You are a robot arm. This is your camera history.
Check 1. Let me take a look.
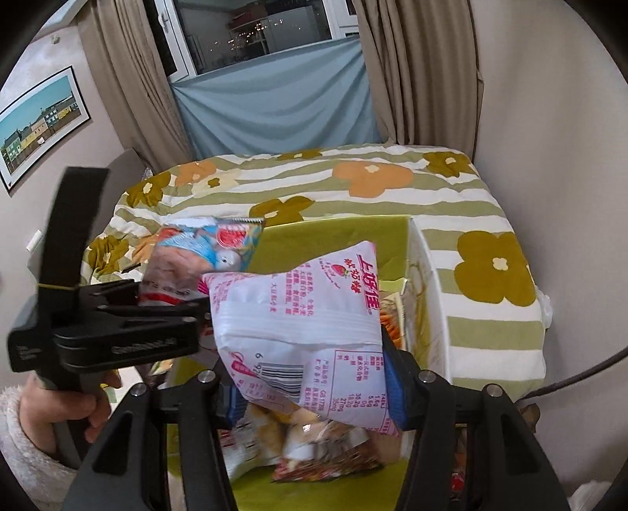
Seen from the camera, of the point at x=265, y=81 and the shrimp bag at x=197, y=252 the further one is the point at x=265, y=81.
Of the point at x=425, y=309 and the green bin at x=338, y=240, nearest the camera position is the point at x=425, y=309.
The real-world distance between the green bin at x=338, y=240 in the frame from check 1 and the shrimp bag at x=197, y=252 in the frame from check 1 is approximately 187 millimetres.
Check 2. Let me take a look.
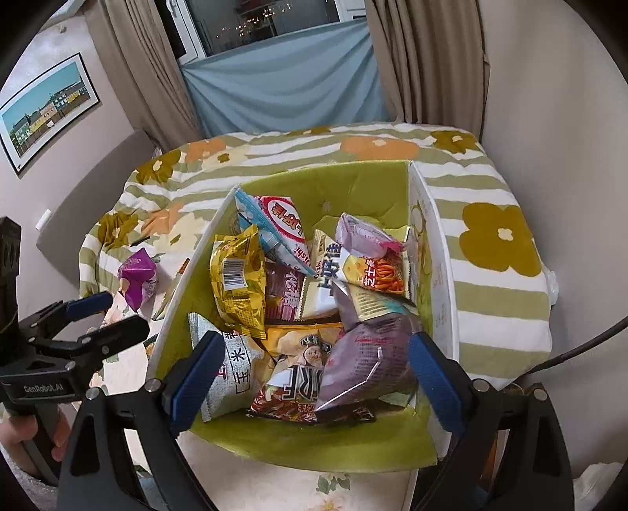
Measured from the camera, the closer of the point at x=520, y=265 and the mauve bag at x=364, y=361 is the mauve bag at x=364, y=361.
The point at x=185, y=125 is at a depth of 1191 millimetres.
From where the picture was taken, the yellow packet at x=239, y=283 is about 236 millimetres away.
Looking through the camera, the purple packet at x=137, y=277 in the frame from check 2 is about 360 millimetres away.
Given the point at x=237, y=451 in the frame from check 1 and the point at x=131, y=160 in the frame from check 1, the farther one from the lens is the point at x=131, y=160 in the frame from check 1.
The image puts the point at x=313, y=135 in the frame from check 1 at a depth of 1297 millimetres.
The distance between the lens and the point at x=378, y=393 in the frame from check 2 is 165 millimetres.
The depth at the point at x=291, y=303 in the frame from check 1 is 81 millimetres.
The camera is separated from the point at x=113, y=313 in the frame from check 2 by 407 millimetres.
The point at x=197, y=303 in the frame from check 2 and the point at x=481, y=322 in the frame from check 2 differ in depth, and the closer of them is the point at x=197, y=303 in the frame from check 2.
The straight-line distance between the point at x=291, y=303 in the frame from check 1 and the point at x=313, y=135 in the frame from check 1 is 1463 millimetres.
